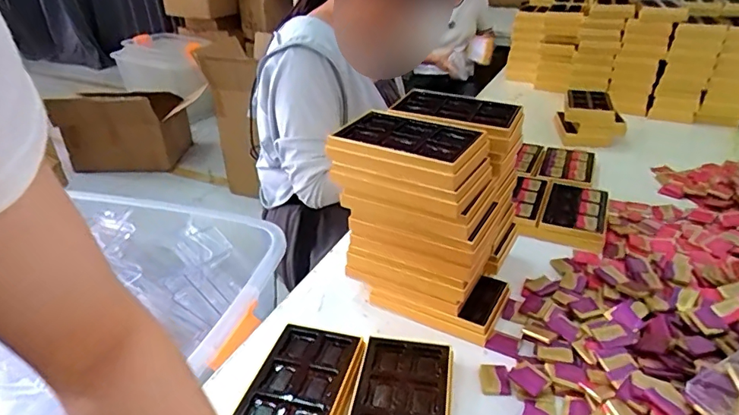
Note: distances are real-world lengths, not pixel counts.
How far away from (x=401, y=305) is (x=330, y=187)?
0.388 metres

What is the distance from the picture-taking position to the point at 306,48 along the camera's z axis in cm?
96.7

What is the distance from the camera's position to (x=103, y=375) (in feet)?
1.019

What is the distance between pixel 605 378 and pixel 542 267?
0.253m

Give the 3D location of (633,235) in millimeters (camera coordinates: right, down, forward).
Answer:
(444, 47, 827)

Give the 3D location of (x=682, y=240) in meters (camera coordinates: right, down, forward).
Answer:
(0.512, 0.053, 0.802)

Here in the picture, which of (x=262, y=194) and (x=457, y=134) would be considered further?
(x=262, y=194)

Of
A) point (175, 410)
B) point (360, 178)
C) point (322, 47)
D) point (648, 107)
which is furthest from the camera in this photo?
point (648, 107)

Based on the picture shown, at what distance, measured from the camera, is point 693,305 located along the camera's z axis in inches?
25.03

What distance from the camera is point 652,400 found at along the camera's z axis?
0.508 m

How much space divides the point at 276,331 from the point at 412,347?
0.221m

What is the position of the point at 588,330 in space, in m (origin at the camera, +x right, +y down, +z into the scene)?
(0.279, 0.157, 0.628)

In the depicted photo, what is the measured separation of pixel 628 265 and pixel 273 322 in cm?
53.8

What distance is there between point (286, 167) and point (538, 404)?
2.176 ft

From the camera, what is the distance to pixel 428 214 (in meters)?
0.567

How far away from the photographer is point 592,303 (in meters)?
0.675

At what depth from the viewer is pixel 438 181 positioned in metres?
0.537

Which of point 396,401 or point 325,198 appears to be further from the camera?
point 325,198

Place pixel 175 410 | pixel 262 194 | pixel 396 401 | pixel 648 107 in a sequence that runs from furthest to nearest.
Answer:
pixel 648 107 > pixel 262 194 > pixel 396 401 > pixel 175 410

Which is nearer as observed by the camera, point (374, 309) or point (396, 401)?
point (396, 401)

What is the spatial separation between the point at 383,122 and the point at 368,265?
19.1 cm

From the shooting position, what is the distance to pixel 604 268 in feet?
2.442

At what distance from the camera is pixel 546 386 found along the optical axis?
21.82 inches
